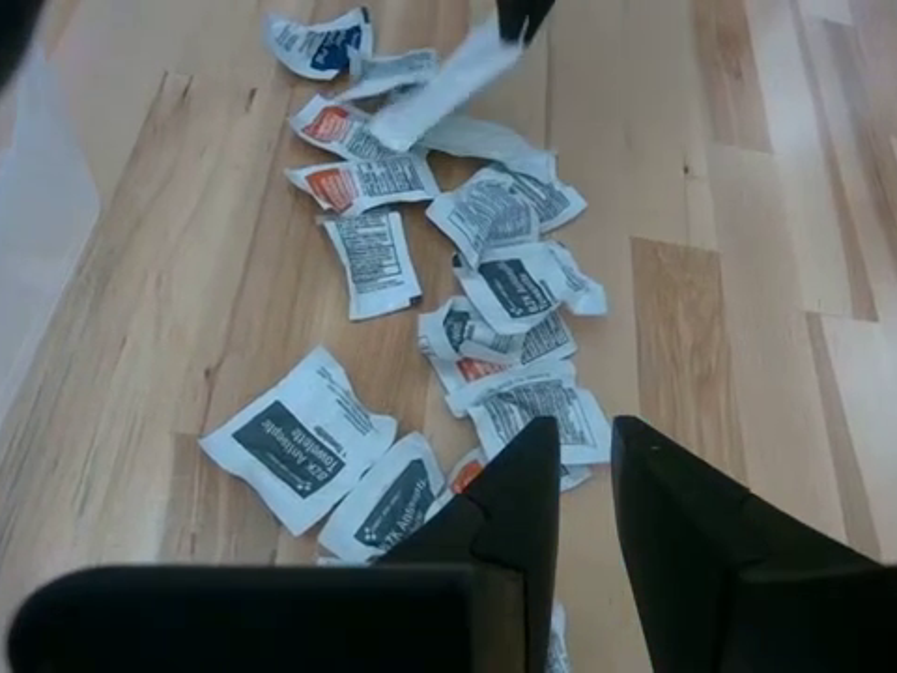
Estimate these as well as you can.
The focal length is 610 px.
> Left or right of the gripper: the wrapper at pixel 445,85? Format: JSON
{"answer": "left"}
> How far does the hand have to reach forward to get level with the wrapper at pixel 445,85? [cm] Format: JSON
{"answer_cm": 19.8}
